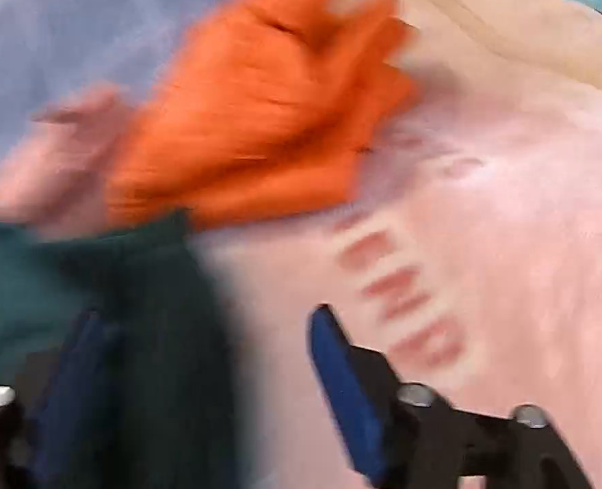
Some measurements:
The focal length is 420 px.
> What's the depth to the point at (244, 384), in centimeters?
22.8 centimeters
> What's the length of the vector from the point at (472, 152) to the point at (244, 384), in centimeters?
19.9 centimeters
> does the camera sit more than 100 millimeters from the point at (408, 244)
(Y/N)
Y
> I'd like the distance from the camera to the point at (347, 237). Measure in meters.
0.257 meters
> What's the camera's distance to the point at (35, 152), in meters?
0.382 meters
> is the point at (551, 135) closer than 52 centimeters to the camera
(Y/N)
Y
